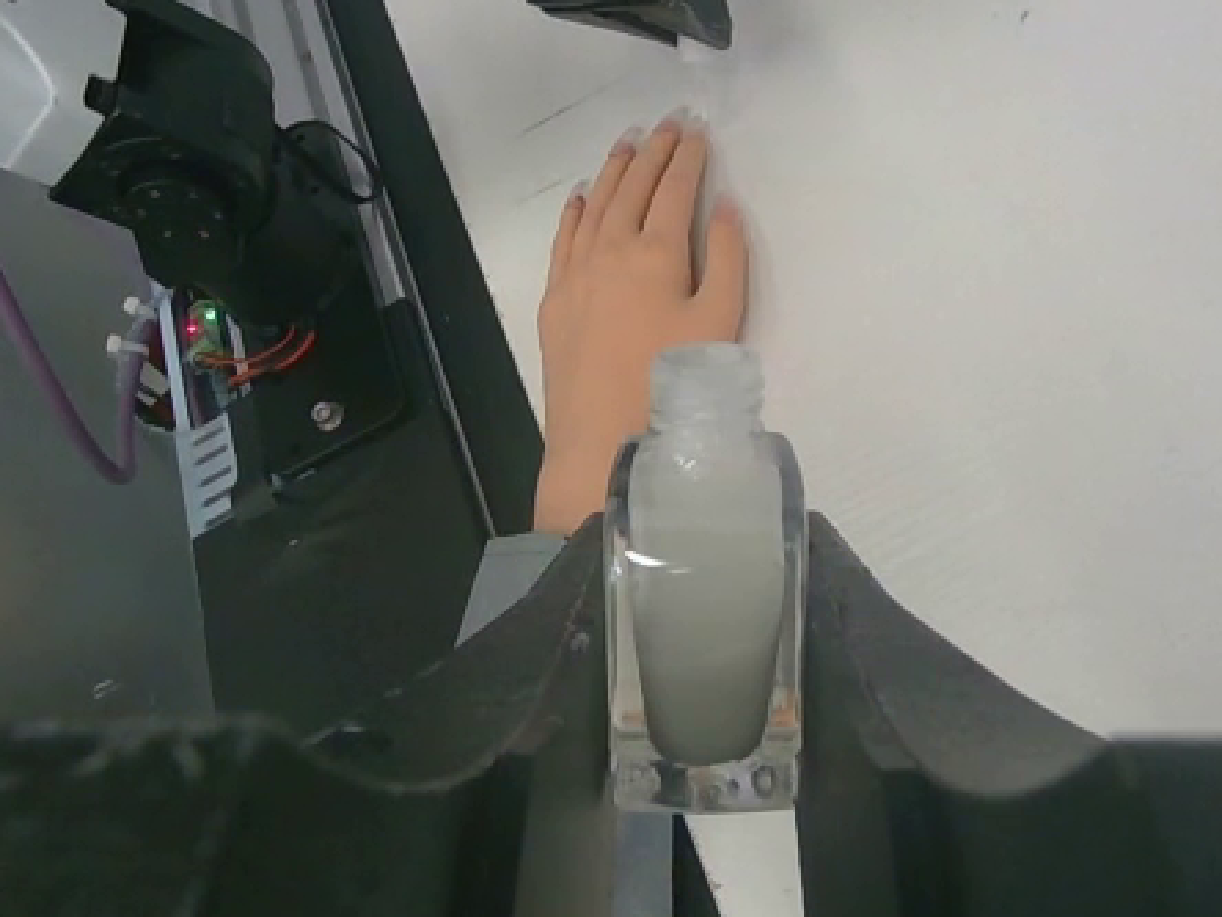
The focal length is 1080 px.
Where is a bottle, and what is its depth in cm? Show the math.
Position in the image: (705, 513)
Opposite edges: (705, 348), (705, 810)
Apparent size = 810 - 348 = 462 px
Real size ≈ 5.0 cm
Distance from the camera = focal length · real size / apparent size = 1080 · 5.0 / 462 = 11.7 cm
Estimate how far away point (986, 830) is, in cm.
4.3
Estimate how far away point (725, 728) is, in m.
0.114
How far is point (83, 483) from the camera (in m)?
0.510
